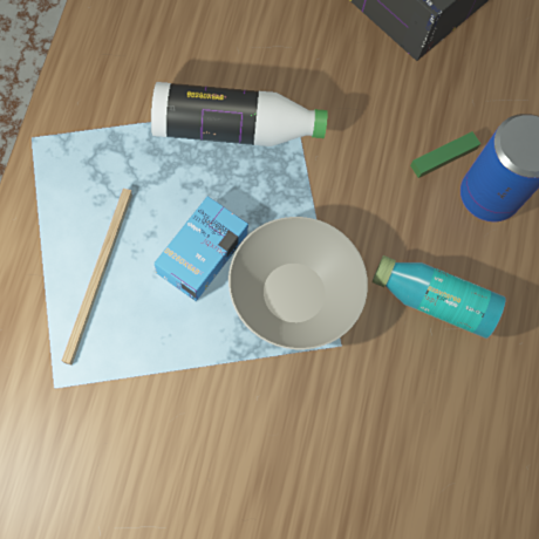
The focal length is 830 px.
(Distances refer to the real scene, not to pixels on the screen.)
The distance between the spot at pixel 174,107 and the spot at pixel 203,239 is 14cm.
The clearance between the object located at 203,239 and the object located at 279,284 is 1cm.
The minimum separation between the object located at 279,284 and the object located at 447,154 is 12cm.
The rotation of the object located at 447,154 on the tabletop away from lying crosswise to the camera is 28°.
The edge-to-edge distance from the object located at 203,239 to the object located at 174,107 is 7cm.
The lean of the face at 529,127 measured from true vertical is 90°.
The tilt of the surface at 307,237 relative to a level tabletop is 47°.
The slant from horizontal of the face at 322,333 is 48°.
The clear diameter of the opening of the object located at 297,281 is 13cm.
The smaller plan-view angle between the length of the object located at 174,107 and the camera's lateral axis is 5°.
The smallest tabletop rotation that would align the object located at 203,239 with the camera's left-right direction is 55°.
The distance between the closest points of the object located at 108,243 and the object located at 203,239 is 5cm.
